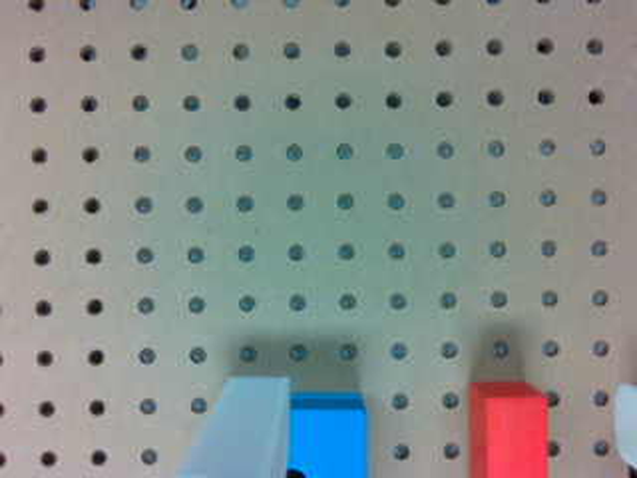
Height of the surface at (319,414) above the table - 3.0 centimeters
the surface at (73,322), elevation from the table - 0.0 centimeters
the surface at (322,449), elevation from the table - 3.0 centimeters
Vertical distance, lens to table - 30.1 centimeters
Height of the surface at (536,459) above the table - 2.9 centimeters
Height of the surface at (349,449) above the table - 2.9 centimeters
